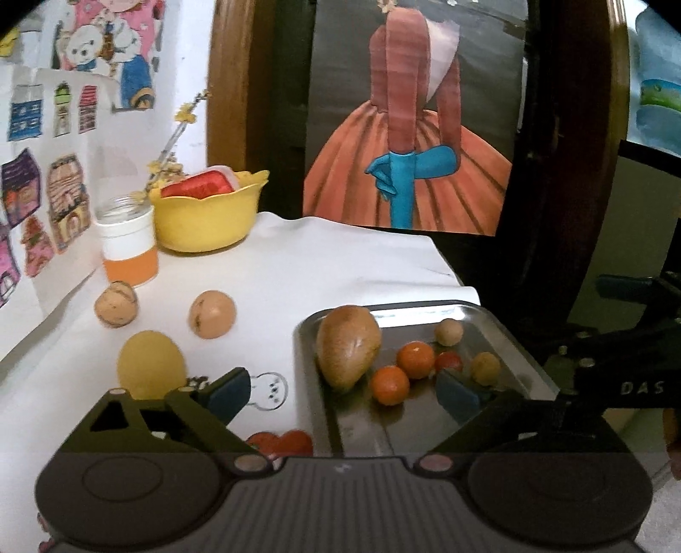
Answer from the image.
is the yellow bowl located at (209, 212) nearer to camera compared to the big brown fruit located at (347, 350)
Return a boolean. False
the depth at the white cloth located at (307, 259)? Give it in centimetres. 44.6 centimetres
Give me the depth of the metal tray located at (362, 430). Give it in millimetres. 208 millimetres
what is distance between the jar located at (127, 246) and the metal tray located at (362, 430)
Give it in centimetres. 33.1 centimetres
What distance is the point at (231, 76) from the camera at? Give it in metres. 0.448 metres
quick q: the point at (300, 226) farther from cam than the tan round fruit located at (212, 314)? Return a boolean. True
